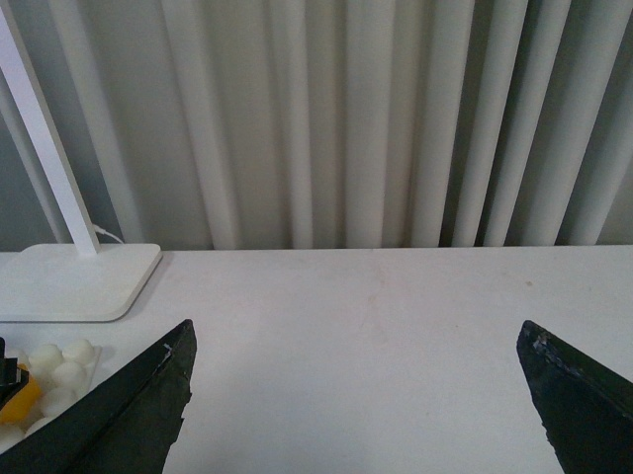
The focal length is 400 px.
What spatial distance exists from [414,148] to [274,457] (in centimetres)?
43.9

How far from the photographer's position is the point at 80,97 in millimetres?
520

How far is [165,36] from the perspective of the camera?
50.6cm

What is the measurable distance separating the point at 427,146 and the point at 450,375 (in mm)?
312

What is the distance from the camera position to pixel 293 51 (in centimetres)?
48.5

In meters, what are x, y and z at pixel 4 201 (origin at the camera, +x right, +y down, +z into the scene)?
(-0.507, -0.065, 0.633)

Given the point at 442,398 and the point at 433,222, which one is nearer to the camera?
the point at 442,398

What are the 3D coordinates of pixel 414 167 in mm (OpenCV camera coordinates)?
(145, -111, 584)

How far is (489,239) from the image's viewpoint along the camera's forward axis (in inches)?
24.14

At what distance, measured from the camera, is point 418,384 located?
379mm

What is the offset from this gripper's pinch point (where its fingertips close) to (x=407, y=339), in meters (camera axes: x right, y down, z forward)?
(0.092, 0.085, 0.333)

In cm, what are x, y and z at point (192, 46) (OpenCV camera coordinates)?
(-15.5, -24.3, 48.7)

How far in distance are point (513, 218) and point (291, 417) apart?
18.69 inches

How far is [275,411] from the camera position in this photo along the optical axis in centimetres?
35.7

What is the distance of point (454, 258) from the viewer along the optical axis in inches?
22.62

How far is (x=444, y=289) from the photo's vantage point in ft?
1.673

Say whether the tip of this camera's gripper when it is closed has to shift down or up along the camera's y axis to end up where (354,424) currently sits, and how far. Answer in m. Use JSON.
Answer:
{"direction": "down", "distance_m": 0.138}

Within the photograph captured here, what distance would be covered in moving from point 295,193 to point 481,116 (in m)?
0.276

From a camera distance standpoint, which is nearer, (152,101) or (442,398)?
(442,398)

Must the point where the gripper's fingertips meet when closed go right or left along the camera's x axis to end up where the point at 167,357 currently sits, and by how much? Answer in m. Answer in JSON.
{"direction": "left", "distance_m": 0.039}

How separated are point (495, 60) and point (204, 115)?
0.377m

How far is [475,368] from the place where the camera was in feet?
1.291

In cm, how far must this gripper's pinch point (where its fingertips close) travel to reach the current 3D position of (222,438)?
29.0

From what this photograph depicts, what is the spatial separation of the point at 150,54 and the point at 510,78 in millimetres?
465

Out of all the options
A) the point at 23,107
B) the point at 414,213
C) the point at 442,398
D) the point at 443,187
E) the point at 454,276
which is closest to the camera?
the point at 442,398

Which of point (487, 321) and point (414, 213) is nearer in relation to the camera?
point (487, 321)

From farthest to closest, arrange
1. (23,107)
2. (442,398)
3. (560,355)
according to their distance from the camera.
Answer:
1. (23,107)
2. (442,398)
3. (560,355)
